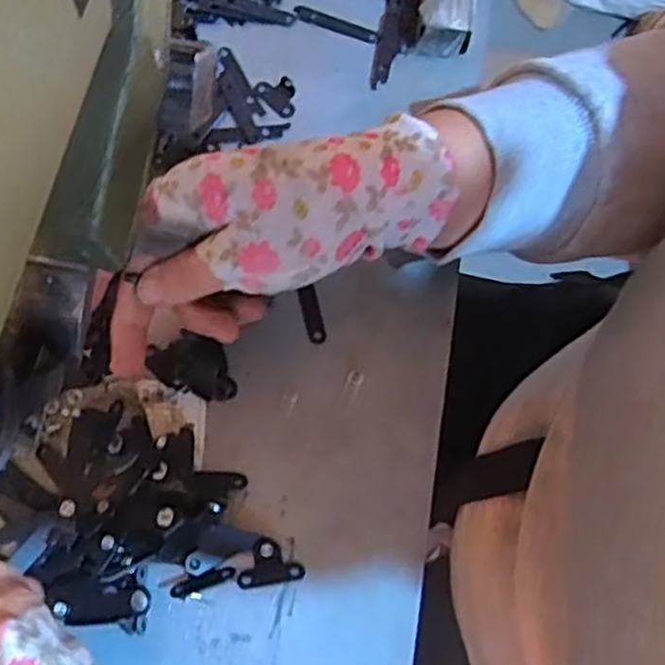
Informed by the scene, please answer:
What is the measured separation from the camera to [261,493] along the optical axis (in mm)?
344

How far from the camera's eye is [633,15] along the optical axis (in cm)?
150.2

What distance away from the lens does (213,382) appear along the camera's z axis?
1.173 ft

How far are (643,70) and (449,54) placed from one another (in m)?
0.120

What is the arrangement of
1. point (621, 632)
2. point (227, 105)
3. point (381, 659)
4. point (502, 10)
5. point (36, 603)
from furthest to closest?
point (502, 10), point (227, 105), point (381, 659), point (621, 632), point (36, 603)

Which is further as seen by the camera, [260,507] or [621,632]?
[260,507]

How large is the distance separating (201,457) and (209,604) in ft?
0.213

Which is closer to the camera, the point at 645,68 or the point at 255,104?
the point at 645,68

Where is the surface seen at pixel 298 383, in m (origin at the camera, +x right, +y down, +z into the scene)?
(-0.018, 0.025, 0.365)

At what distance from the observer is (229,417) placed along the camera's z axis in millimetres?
355

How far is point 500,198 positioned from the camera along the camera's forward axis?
1.057ft

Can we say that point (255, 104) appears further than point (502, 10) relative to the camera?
No

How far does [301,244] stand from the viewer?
28.4 centimetres

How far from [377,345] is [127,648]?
0.588 ft

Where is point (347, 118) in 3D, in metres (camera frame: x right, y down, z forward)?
(0.007, -0.120, 0.412)

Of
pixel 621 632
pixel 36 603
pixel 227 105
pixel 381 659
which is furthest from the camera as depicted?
pixel 227 105

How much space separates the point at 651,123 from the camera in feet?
1.076

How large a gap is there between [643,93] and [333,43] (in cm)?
17.6

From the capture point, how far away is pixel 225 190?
28.0cm

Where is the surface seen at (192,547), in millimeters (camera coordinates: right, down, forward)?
(-64, 96, 328)

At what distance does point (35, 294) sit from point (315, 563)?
7.12 inches

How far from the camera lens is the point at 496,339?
1.843 feet

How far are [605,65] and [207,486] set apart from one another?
10.17 inches
